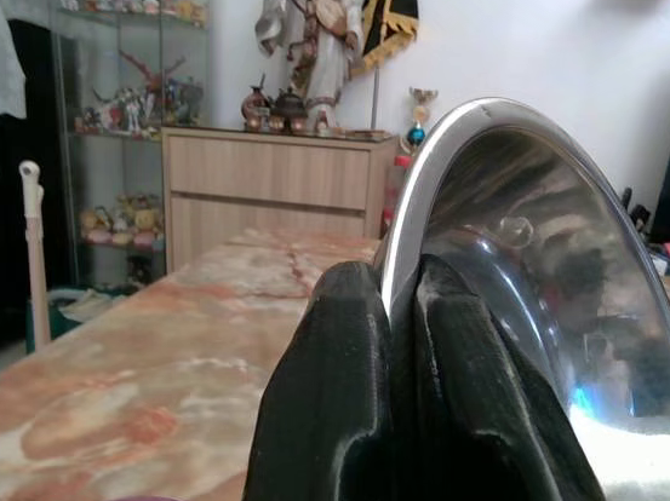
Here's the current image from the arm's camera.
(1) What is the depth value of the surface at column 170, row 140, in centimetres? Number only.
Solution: 130.2
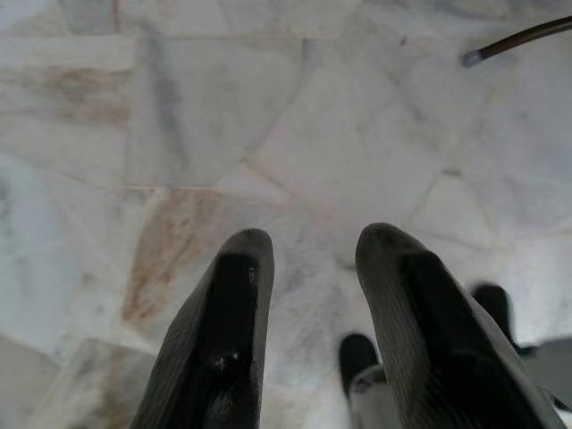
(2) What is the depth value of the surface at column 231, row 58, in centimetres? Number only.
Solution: 78.6
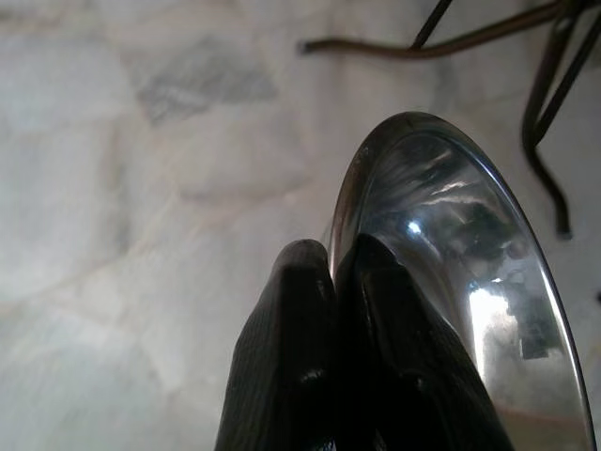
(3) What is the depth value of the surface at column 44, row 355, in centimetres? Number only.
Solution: 62.9
